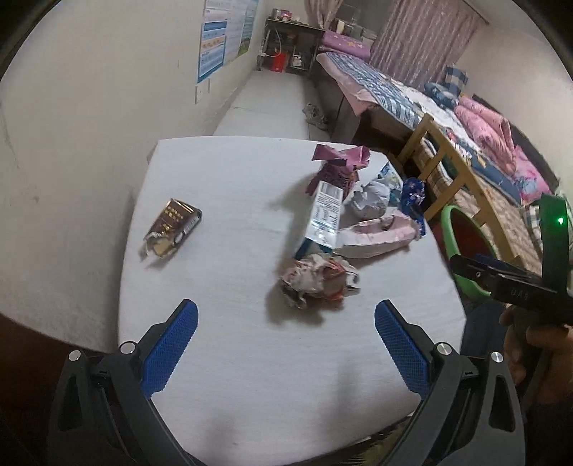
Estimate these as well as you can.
depth of the small brown box @ (174, 228)
Use mm. Return JSON.
Answer:
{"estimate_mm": 250}
Find the depth of the white table @ (233, 358). Use mm. Return JSON.
Answer:
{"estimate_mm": 208}
What's the camera depth reading for the crumpled wrapper @ (317, 274) in mm? Return JSON.
Answer:
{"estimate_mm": 220}
Looking at this photo, what's the depth of the milk carton @ (322, 215) in mm? Return JSON.
Answer:
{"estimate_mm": 270}
The spot at (460, 239) or the spot at (415, 291): which one is nearer the camera? Return JSON.
Answer:
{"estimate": "spot at (415, 291)"}
Estimate the camera's range to the spot at (148, 142). Use mm. Return JSON.
Answer:
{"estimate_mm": 506}
between the spot at (341, 375) and the spot at (434, 349) which is further from camera
Return JSON.
Answer:
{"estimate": "spot at (341, 375)"}
The spot at (162, 306) — depth in mm? Return JSON.
Answer:
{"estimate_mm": 217}
